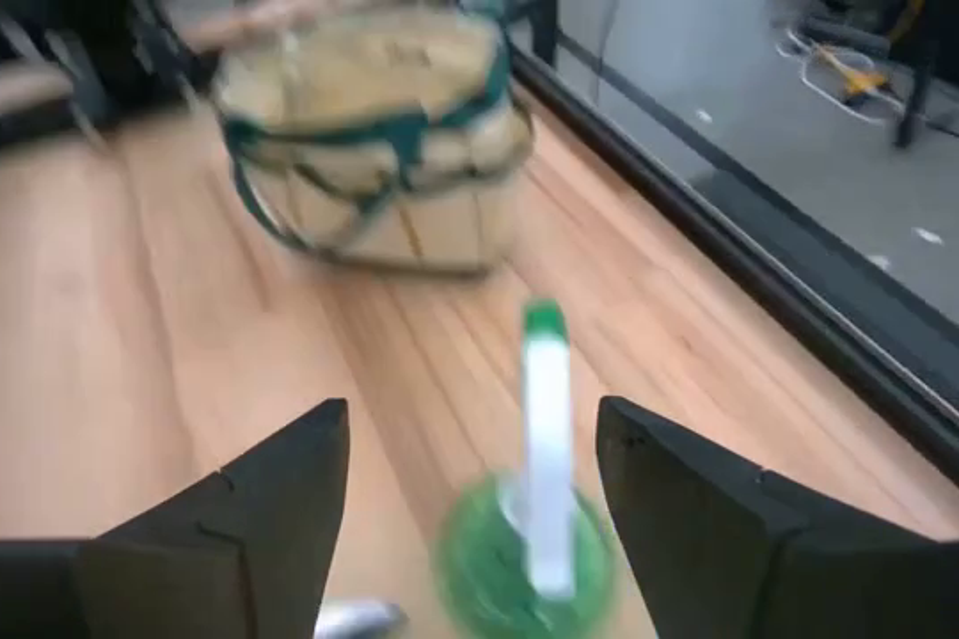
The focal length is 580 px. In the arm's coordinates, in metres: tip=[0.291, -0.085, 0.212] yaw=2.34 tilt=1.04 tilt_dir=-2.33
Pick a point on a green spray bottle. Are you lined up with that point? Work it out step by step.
Green spray bottle: pixel (533, 517)
Going straight down, the gripper lands at: (482, 620)
Error right in the image ≈ 0.017 m
Error up in the image ≈ 0.012 m
Image right, in the arm's axes = (cos(yaw), sin(yaw)) = (cos(2.34), sin(2.34)) = (-0.696, 0.718)
Image up, in the arm's axes = (-sin(yaw), cos(yaw)) = (-0.718, -0.696)
Move = error right · image right + error up · image up = 0.017 · (-0.696, 0.718) + 0.012 · (-0.718, -0.696) = (-0.020, 0.004) m
Goal = tip + move = (0.291, -0.085) + (-0.020, 0.004) = (0.271, -0.081) m
Distance to move = √((-0.020)² + 0.004²) = 0.02040 m
Lined up (within 0.02 m)? 0.02040 ≥ 0.02, so no
